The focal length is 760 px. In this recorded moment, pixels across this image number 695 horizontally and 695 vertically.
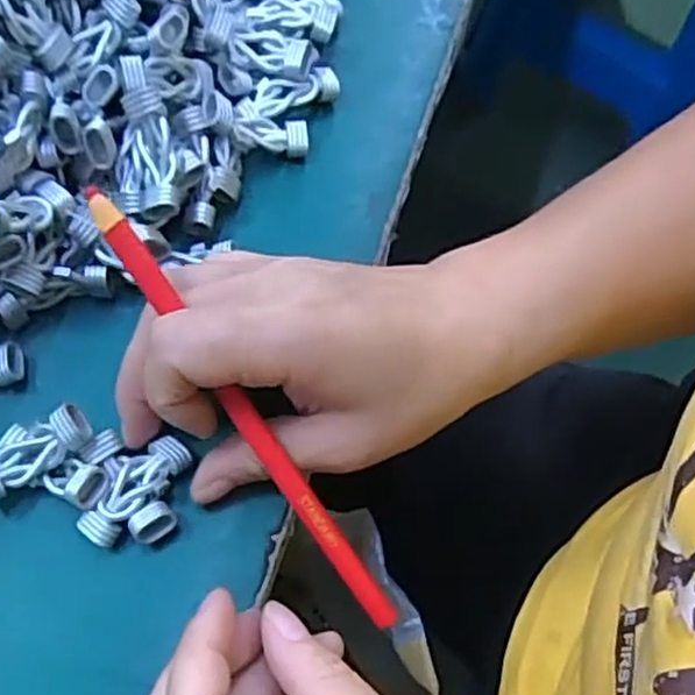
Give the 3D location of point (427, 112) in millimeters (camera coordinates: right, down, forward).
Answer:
(33, -96, 364)

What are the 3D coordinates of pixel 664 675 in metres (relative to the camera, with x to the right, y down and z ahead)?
(0.085, 0.089, 0.195)

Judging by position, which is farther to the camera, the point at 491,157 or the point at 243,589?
the point at 491,157

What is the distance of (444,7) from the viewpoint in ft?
1.28

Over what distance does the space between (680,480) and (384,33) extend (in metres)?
0.25

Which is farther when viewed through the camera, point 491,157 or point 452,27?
point 491,157

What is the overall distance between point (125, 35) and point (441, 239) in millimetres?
931

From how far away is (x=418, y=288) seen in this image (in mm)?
260

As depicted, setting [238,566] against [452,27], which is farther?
[452,27]

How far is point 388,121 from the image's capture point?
0.36 m

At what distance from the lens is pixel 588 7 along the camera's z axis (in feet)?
4.84

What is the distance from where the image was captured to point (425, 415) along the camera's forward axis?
0.25 metres

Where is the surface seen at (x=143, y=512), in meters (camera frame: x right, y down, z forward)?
(-0.070, 0.058, 0.248)

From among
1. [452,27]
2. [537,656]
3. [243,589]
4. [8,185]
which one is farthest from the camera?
[452,27]

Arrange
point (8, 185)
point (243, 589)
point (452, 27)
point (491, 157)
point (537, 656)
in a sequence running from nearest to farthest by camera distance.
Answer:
1. point (243, 589)
2. point (8, 185)
3. point (537, 656)
4. point (452, 27)
5. point (491, 157)

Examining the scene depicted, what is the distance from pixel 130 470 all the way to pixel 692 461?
181 millimetres

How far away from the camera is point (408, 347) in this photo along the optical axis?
0.784 feet

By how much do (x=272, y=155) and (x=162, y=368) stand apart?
14.4 centimetres

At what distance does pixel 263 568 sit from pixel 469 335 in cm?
10.5

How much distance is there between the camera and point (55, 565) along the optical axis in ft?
0.81

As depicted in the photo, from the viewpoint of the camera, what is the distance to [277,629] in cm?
21.0

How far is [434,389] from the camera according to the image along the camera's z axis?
245mm

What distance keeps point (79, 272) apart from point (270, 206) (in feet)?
0.28
